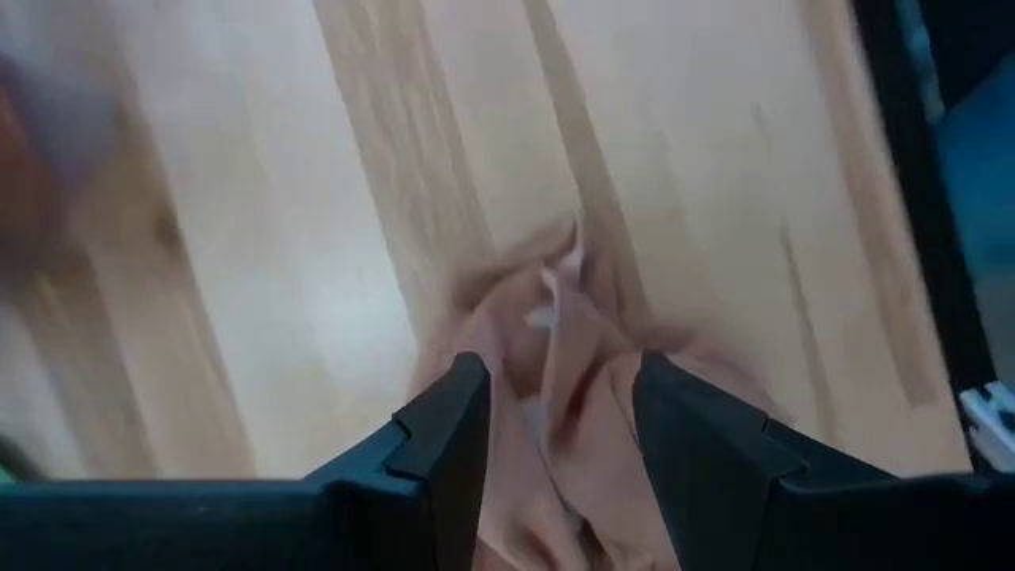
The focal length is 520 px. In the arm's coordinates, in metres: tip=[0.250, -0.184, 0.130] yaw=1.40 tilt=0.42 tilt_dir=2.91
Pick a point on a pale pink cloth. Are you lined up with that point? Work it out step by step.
Pale pink cloth: pixel (541, 316)
Spot straight below the gripper: (535, 358)
Error right in the picture ≈ 0.002 m
Error up in the picture ≈ 0.016 m
Picture right, in the arm's axes = (cos(yaw), sin(yaw)) = (cos(1.40), sin(1.40)) = (0.170, 0.985)
Picture up, in the arm's axes = (-sin(yaw), cos(yaw)) = (-0.985, 0.170)
Move = error right × picture right + error up × picture up = 0.002 × (0.170, 0.985) + 0.016 × (-0.985, 0.170) = (-0.015, 0.005) m
Target = tip + move = (0.250, -0.184) + (-0.015, 0.005) = (0.235, -0.179) m
Length of the move = √((-0.015)² + 0.005²) = 0.016 m
Lined up (within 0.02 m)? 0.016 < 0.02, so yes
